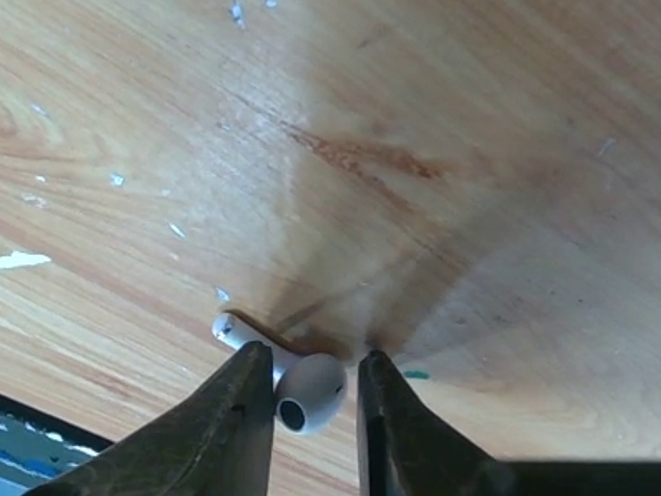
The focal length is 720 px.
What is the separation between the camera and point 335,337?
0.147m

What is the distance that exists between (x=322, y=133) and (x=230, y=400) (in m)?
0.043

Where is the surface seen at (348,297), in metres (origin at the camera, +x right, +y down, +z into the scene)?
(0.003, 0.009, 0.132)

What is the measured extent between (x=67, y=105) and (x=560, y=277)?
79mm

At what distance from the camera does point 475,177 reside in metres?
0.097

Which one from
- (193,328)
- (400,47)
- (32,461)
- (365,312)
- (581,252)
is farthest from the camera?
(32,461)

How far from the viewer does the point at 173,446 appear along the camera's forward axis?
9.0cm

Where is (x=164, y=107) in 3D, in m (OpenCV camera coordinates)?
(-0.023, -0.020, 0.102)

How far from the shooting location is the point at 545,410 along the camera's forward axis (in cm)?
15.1

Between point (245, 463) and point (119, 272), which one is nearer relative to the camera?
point (245, 463)

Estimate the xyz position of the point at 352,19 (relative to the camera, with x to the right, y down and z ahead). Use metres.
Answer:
(0.002, -0.026, 0.081)

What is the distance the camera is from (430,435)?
0.093 metres

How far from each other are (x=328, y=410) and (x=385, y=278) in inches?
1.60

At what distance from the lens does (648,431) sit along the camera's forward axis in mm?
146

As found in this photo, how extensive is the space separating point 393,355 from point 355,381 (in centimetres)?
2.0

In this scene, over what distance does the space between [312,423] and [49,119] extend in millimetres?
79

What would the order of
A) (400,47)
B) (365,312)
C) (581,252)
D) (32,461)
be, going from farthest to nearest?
(32,461), (365,312), (581,252), (400,47)

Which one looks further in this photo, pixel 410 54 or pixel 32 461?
pixel 32 461

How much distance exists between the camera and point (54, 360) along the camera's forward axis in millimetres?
205

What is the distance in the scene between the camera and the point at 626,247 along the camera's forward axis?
0.329 feet

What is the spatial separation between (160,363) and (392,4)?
132 millimetres

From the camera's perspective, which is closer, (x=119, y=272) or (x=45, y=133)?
(x=45, y=133)

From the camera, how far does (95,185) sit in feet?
0.404
